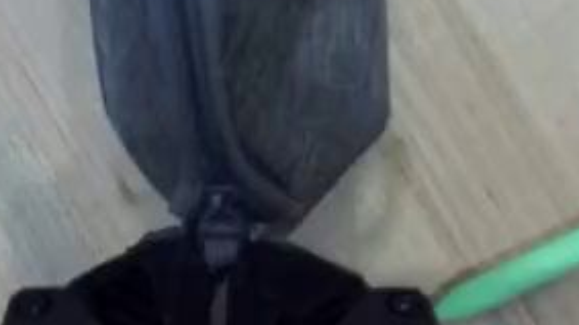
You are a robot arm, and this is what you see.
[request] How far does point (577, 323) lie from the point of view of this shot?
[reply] 23.4 cm.
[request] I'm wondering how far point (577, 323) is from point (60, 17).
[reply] 18.6 cm.
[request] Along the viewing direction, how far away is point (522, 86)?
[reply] 24.1 cm.
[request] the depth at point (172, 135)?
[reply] 19.1 cm.
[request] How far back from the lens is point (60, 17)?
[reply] 23.4 cm.
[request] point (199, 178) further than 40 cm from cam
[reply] Nope.
